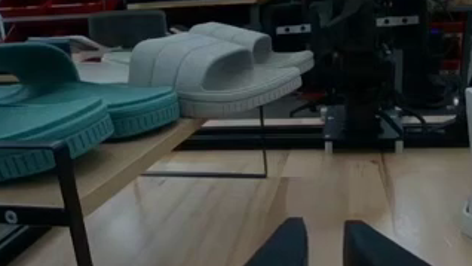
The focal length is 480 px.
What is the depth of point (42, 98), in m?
0.40
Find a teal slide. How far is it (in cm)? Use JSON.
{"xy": [144, 107], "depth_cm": 35.3}
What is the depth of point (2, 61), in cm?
40.6
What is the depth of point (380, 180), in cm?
63.4
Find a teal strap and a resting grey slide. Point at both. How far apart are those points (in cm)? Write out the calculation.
Teal strap: at (37, 63), depth ≈ 44.7 cm
Resting grey slide: at (193, 63), depth ≈ 44.9 cm
Offset across the image ≈ 14.6 cm
Depth offset = 44.9 − 44.7 = 0.2 cm
Straight-line distance = √(offset across the image² + depth offset²) = √(14.6² + 0.2²) = 14.6 cm
